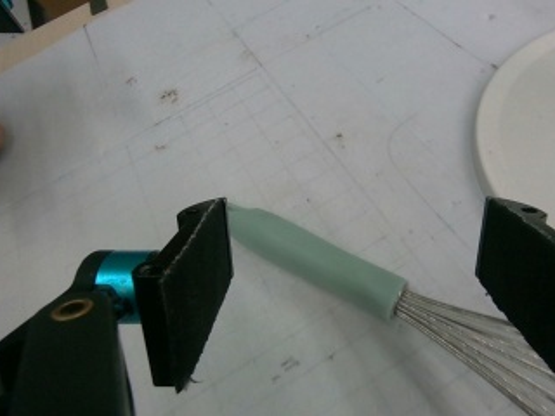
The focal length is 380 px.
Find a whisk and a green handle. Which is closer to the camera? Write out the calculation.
Whisk: pixel (479, 338), depth ≈ 17.8 cm
Green handle: pixel (295, 250), depth ≈ 20.8 cm
Depths: 17.8 < 20.8
Closer to the camera: whisk
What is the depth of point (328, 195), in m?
0.235
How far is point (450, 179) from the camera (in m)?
0.223
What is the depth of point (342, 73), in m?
0.287
